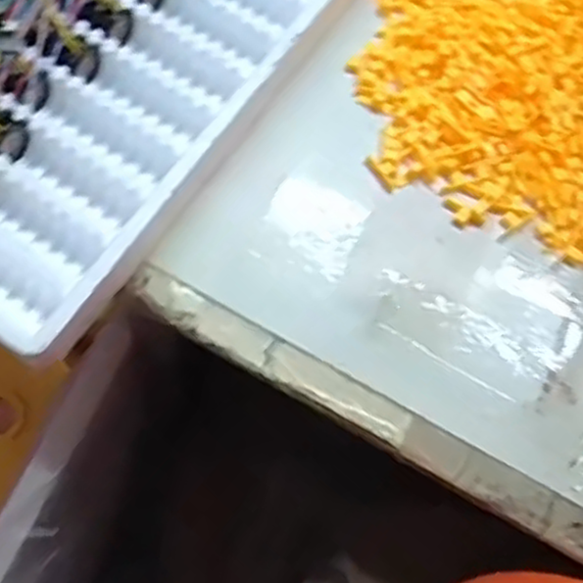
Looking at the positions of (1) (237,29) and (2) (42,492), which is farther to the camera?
(2) (42,492)

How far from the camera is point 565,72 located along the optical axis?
471mm

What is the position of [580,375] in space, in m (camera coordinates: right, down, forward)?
(0.153, 0.044, 0.425)

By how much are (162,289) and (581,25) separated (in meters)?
0.31

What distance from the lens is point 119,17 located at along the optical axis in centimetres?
43.0

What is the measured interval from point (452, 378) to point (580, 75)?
0.676ft

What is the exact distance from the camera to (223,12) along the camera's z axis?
44.0 cm

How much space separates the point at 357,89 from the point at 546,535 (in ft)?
0.88

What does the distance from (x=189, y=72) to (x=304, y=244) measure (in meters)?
0.13

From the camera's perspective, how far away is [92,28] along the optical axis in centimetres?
42.4

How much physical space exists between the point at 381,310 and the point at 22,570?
28.9cm

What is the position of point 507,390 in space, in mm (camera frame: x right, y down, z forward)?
(112, 51, 415)

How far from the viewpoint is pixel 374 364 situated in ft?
1.35

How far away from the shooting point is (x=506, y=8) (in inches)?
19.29

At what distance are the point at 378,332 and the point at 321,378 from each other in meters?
0.04

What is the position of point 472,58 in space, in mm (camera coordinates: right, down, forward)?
(111, -146, 470)

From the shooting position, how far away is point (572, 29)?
0.48 m

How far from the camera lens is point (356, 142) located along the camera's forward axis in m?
0.45

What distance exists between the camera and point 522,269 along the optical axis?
0.44 m
